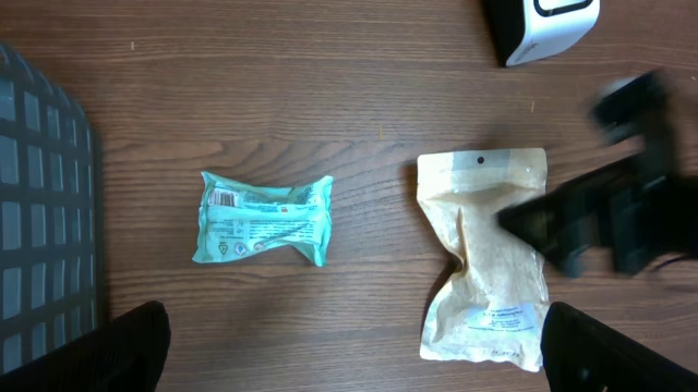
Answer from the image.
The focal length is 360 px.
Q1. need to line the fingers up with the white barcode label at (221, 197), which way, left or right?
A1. Looks like left.

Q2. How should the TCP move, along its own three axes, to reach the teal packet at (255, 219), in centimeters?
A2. The gripper should go 8.6 cm to the left, 8.6 cm down and 20.7 cm forward.

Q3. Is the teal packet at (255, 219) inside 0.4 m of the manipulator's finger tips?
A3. yes

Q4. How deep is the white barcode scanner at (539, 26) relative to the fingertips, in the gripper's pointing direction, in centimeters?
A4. It's 31.6 cm.

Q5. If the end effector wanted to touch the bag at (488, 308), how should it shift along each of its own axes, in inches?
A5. In gripper coordinates, the offset from the fingertips to the bag at (488, 308) is 5.4 in to the right, 7.1 in down and 7.7 in forward.

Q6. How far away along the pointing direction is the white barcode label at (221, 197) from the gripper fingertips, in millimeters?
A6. 217 mm ahead.

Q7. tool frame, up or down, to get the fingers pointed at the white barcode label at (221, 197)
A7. Move down.

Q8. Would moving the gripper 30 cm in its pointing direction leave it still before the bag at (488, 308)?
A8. no

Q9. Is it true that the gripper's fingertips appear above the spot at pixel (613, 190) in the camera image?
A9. No.

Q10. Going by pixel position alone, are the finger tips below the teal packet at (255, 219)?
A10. Yes.

